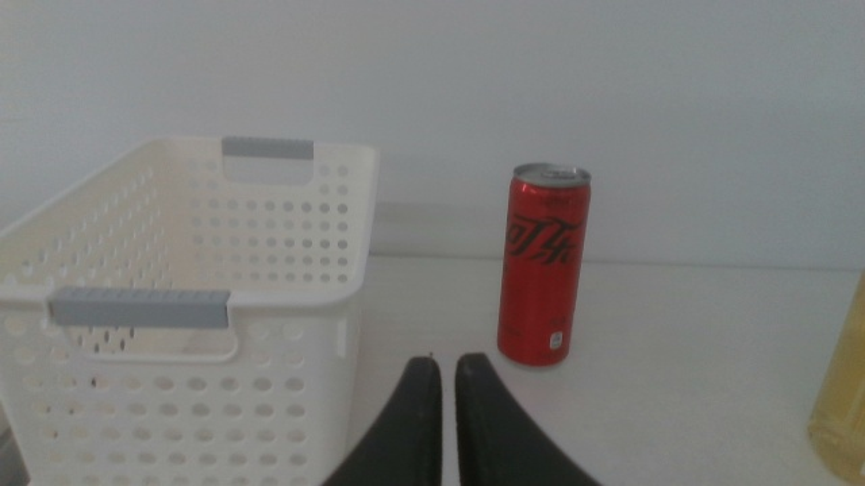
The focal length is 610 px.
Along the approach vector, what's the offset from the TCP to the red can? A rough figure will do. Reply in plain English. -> The approach depth from the fingertips to the red can is about 0.29m.
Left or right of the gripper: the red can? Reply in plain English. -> With respect to the fingers, the red can is located on the right.
